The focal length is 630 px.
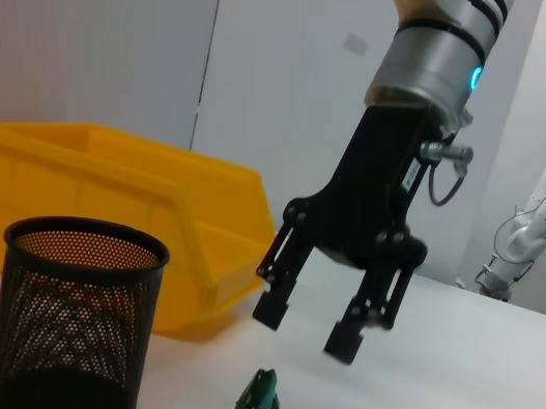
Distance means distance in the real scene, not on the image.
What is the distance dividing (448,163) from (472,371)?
333 millimetres

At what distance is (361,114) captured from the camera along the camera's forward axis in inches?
32.76

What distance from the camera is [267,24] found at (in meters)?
0.85

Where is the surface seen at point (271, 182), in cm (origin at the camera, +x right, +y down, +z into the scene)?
(-0.1, -3.1, 88.1)

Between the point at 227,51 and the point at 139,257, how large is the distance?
1.847 feet

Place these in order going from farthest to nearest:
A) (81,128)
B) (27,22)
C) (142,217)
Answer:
(81,128) > (27,22) > (142,217)

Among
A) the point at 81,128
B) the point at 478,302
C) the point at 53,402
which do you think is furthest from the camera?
the point at 478,302

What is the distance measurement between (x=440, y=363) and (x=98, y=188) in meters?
0.32

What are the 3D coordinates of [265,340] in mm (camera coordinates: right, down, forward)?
(-6, 110, 508)

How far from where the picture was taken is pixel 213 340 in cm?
48.7

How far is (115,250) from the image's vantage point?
364mm

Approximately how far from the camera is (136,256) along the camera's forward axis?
361mm

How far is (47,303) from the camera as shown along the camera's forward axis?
29.5 cm

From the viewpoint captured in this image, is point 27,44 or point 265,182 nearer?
point 27,44

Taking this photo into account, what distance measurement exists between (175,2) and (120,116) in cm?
15.7

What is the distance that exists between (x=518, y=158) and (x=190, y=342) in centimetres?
210.0

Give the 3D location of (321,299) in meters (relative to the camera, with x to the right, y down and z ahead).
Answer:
(0.049, 0.096, 0.631)

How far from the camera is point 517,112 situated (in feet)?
7.56

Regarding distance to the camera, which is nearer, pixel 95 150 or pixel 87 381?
pixel 87 381

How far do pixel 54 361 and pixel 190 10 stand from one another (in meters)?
0.58

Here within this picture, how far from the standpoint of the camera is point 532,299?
2417 millimetres

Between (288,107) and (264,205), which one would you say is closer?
(264,205)

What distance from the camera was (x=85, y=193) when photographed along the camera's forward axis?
464 millimetres
